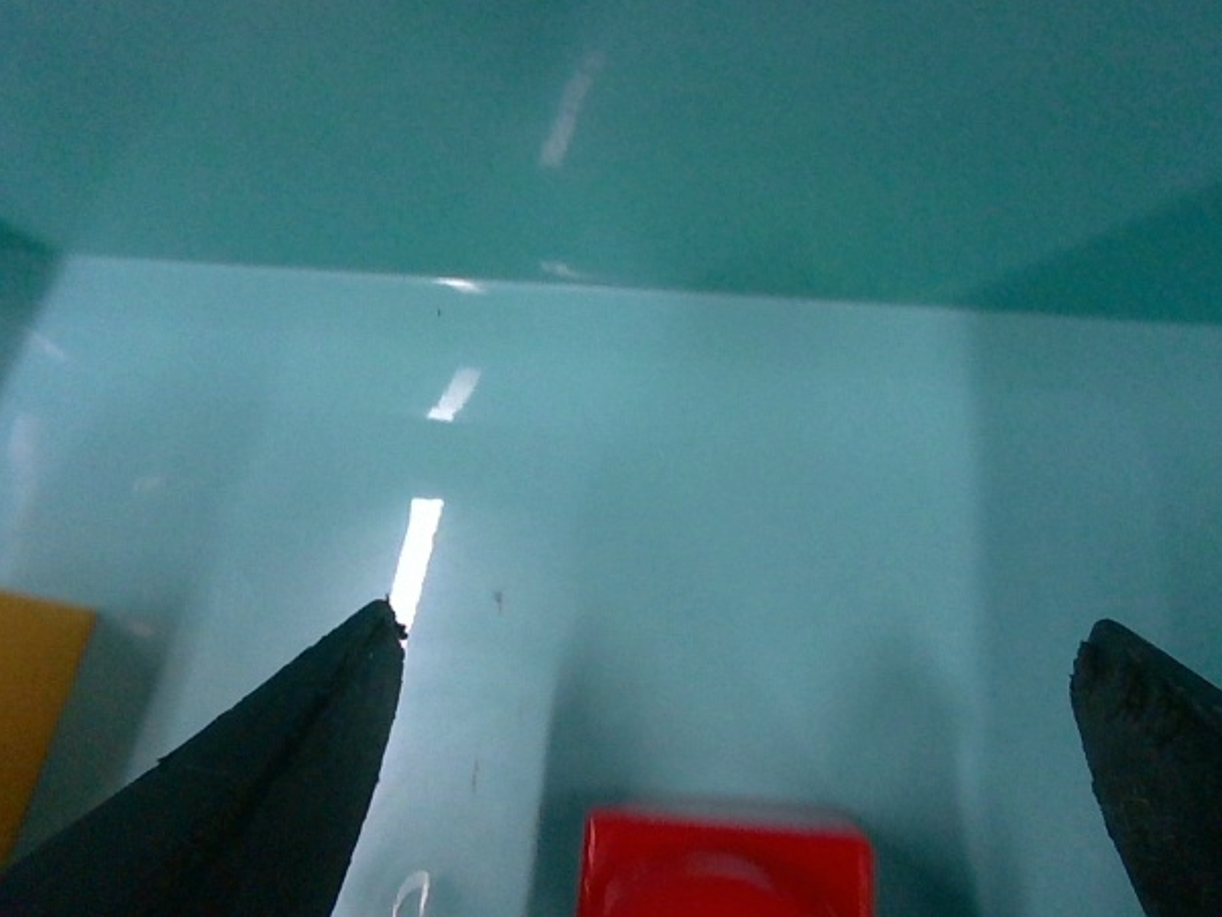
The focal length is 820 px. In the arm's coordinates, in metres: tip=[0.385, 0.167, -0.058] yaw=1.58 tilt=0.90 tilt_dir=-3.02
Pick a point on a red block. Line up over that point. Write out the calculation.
Red block: at (652, 860)
Going straight down, the gripper lands at: (743, 658)
Offset right in the picture ≈ -0.010 m
Offset up in the picture ≈ -0.026 m
Picture right, in the arm's axes = (cos(yaw), sin(yaw)) = (cos(1.58), sin(1.58)) = (-0.009, 1.000)
Picture up, in the arm's axes = (-sin(yaw), cos(yaw)) = (-1.000, -0.009)
Move = offset right × picture right + offset up × picture up = -0.010 × (-0.009, 1.000) + (-0.026) × (-1.000, -0.009) = (0.026, -0.010) m
Target = tip + move = (0.385, 0.167) + (0.026, -0.010) = (0.411, 0.157) m
Distance to move = √(0.026² + (-0.010)²) = 0.028 m
Already lined up (within 0.02 m)? 0.028 ≥ 0.02, so no
